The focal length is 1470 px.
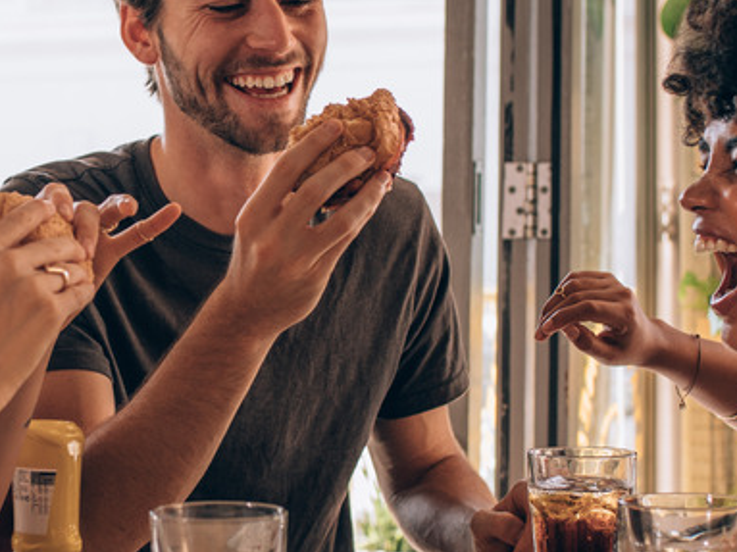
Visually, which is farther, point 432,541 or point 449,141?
point 449,141

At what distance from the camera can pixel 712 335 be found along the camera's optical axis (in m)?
3.04

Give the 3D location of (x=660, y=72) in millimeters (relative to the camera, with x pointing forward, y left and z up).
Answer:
(3011, -572, 403)

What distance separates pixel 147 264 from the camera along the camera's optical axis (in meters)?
2.15

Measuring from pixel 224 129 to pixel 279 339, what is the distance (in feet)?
1.05

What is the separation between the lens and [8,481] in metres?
1.57

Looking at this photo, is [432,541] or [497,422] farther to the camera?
[497,422]

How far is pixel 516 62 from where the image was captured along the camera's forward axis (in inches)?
111

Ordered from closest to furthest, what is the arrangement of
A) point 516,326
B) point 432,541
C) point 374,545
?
point 432,541
point 516,326
point 374,545

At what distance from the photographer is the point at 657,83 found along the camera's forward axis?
3.03m

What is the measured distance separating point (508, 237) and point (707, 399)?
0.77 m

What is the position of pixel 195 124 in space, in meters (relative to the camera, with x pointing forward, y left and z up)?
(2.18, 0.26, 0.23)

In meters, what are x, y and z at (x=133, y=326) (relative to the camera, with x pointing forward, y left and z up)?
(2.15, 0.35, -0.07)

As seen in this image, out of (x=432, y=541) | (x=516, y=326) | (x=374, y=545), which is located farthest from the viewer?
(x=374, y=545)

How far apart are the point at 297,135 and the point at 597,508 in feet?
1.85

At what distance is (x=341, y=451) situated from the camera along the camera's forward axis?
7.19 ft

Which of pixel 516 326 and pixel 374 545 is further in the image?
pixel 374 545

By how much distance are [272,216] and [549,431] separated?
1.29m

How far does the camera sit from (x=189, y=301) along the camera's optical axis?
7.09 ft

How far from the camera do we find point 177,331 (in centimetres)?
214

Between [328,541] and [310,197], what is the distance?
2.60 feet

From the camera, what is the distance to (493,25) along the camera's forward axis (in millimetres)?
2908

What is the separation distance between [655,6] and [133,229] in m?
1.73
